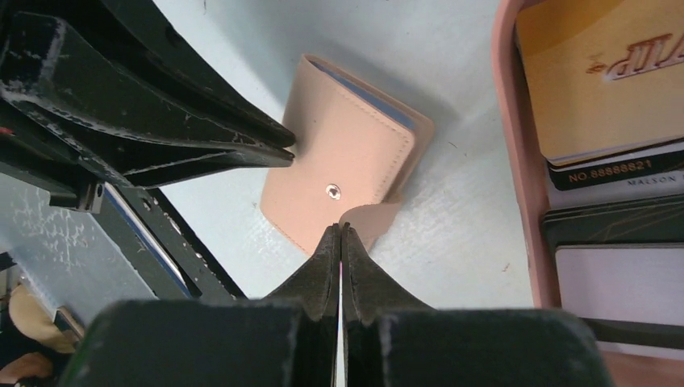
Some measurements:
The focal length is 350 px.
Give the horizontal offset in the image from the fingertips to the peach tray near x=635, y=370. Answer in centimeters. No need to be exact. right: 13
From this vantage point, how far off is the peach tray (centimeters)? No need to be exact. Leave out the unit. 15
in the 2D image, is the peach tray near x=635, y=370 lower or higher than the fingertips lower
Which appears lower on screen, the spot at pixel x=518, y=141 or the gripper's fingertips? the gripper's fingertips
